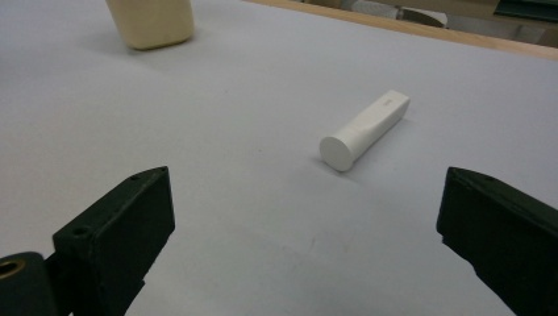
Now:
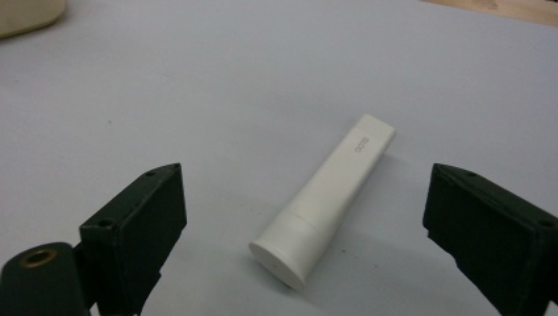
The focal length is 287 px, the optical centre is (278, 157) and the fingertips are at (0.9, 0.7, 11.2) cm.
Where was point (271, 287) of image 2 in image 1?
[330, 173]
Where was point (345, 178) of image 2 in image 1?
[377, 116]
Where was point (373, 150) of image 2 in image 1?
[395, 105]
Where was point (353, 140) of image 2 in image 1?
[382, 100]
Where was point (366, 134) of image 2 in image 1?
[390, 98]
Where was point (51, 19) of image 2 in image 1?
[186, 37]
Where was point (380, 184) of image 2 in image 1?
[400, 133]
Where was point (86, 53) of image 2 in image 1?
[208, 56]
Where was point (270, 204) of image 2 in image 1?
[330, 128]
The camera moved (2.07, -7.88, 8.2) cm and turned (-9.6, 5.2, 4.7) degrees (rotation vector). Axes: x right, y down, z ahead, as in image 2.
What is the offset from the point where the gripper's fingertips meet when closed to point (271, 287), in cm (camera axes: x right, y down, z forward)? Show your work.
Match in image 1: (330, 173)
Lens distortion: small
Corrected for the turn = (330, 173) rotated by (9.6, -5.2, -4.7) degrees = (303, 122)
Parallax in y = 122 − 287 = -165 px
Pixels from centre = 122 − 157 = -35 px
Depth = (focal length × move down − pixels from centre × move ahead) ÷ parallax = (287 × (-7.88) − (-35) × 8.2) ÷ (-165) = (-2261.56 − (-287)) ÷ (-165) = -1974.56 ÷ (-165) = 12.0 cm
Right of the camera = (x − centre x) × depth ÷ focal length = (271 − 278) × 12.0 ÷ 287 = -0.3 cm
Down from the camera = (y − centre y) × depth ÷ focal length = (287 − 157) × 12.0 ÷ 287 = 5.4 cm
From the fingertips = (right, down, depth) − fingertips = (-0.3, 5.4, 12.0) − (0.9, 0.7, 11.2) = (-1.2, 4.7, 0.8) cm
Would the fingertips close on that exact spot? no
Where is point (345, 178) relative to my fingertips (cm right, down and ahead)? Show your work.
Match in image 1: (377, 116)
Lens distortion: small
Corrected for the turn = (377, 116) rotated by (9.6, -5.2, -4.7) degrees = (346, 60)
Parallax in y = 60 − 178 = -118 px
Pixels from centre = 60 − 157 = -97 px
Depth = (focal length × move down − pixels from centre × move ahead) ÷ parallax = (287 × (-7.88) − (-97) × 8.2) ÷ (-118) = (-2261.56 − (-795.4)) ÷ (-118) = -1466.16 ÷ (-118) = 12.4 cm
Right of the camera = (x − centre x) × depth ÷ focal length = (345 − 278) × 12.4 ÷ 287 = 2.9 cm
Down from the camera = (y − centre y) × depth ÷ focal length = (178 − 157) × 12.4 ÷ 287 = 0.9 cm
From the fingertips = (right, down, depth) − fingertips = (2.9, 0.9, 12.4) − (0.9, 0.7, 11.2) = (2.0, 0.2, 1.2) cm
Would the fingertips close on that exact spot? maybe
